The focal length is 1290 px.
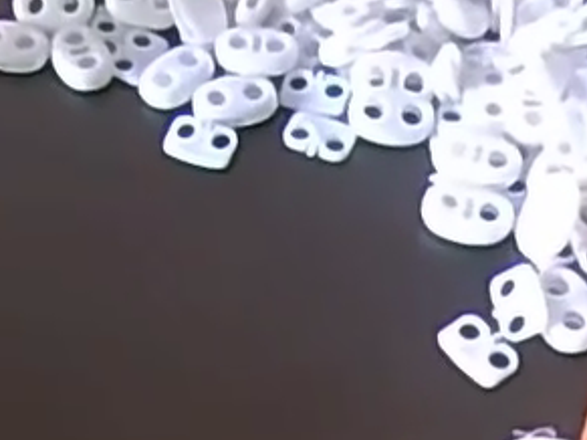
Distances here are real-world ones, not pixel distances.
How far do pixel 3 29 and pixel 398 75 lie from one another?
111mm

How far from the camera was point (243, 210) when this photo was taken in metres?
0.373

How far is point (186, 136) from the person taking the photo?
34.3cm

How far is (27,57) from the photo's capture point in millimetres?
358

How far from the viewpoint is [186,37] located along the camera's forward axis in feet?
1.181

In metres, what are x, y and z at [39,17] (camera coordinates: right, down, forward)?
(-0.072, -0.057, 0.364)

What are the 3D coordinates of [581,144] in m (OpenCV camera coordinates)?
(0.073, -0.019, 0.331)

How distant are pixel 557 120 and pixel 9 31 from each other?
15.2cm

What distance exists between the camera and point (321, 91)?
35.2 centimetres

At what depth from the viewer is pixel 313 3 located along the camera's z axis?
14.28 inches

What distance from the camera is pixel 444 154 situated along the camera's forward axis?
1.091 feet

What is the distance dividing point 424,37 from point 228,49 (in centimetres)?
5.3

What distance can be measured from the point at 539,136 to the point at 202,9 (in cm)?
9.9

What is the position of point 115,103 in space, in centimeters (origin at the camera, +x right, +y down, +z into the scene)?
(-5.0, -3.2, 36.1)

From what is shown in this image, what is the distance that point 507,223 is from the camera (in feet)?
1.063

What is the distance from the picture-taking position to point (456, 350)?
0.305 metres

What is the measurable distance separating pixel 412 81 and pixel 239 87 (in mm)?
46
